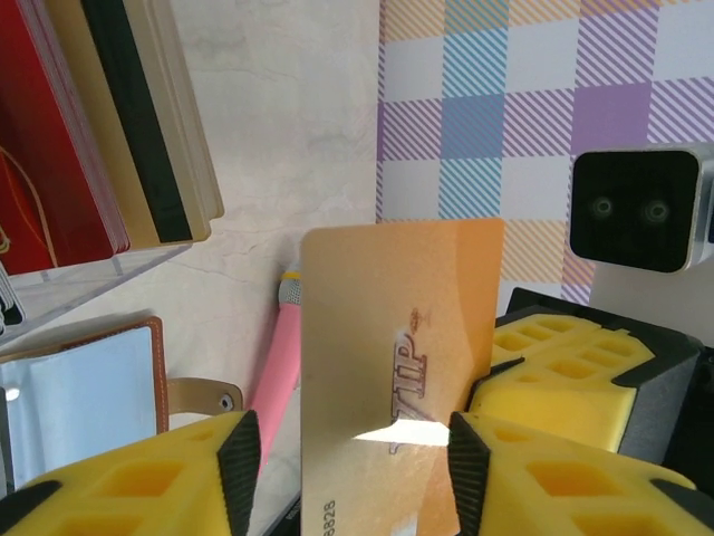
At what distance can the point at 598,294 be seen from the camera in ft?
0.572

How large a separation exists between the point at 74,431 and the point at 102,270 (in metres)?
0.074

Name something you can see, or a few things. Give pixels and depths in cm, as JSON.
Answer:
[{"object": "orange card", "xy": [391, 336], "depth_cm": 9.0}]

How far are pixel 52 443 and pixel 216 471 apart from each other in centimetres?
16.2

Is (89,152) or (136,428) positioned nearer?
(89,152)

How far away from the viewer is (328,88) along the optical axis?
1.470ft

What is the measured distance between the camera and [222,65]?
29.0 cm

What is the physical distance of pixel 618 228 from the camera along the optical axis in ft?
0.512

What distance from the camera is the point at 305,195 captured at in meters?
0.413

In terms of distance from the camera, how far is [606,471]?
6.4cm

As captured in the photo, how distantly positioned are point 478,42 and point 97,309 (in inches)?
23.79

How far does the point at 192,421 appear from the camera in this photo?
28.2 cm

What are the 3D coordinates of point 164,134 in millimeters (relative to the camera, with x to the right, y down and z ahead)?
(-64, -46, 150)

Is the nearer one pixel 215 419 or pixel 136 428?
pixel 215 419

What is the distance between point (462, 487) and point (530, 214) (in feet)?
1.921

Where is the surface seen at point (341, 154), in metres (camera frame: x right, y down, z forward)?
(-0.010, -0.128, 0.490)

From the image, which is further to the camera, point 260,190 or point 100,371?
point 260,190

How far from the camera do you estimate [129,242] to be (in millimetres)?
155
